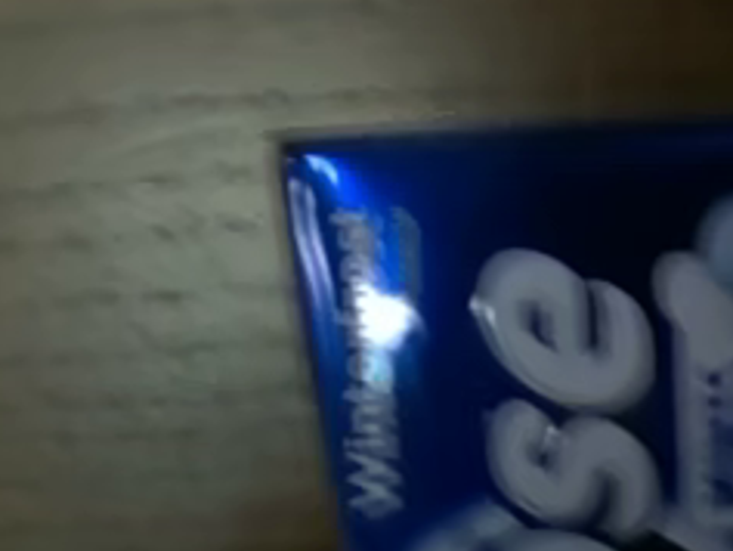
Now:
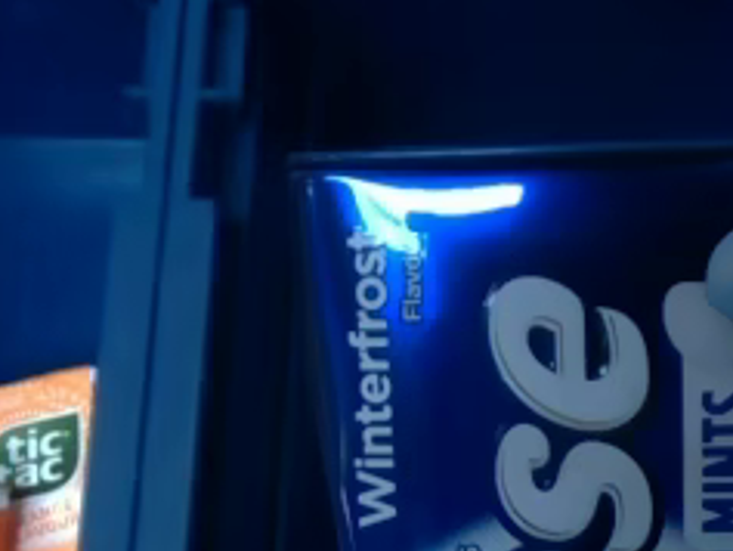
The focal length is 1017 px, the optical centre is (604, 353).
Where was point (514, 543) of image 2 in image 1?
moved
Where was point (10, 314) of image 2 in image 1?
out of view
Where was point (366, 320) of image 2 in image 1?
moved
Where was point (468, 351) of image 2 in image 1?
moved
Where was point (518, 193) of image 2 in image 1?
moved
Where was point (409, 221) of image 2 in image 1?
moved
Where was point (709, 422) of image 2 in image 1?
moved
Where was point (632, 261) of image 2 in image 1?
moved
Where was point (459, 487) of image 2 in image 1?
moved
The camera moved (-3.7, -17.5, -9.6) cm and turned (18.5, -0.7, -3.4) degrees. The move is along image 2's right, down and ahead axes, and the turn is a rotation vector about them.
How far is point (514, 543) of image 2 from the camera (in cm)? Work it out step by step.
Match in image 1: it moved, so can't triangulate
Depth by eye: about 6.4 cm
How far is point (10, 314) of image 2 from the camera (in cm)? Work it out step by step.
Match in image 1: out of view, so can't triangulate
Depth by eye: about 20.2 cm
